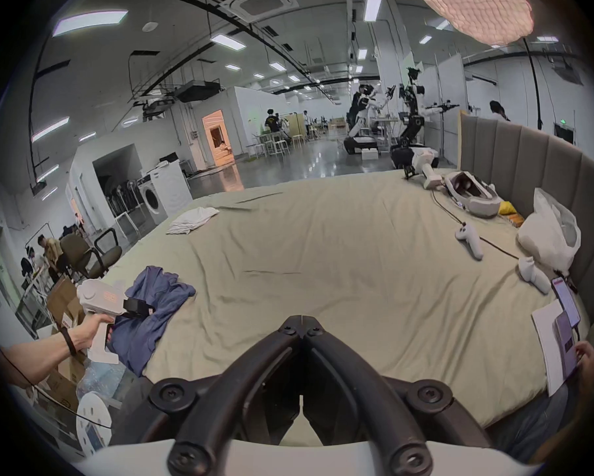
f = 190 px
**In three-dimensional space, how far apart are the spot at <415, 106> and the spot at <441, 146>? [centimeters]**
About 127.9cm.

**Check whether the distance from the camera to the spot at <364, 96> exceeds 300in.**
No.

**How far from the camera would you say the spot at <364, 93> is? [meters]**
About 2.887m.

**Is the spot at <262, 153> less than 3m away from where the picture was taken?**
No.

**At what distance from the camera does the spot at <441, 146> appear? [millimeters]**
About 2420mm.

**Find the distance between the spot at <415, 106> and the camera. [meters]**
About 1.712m.

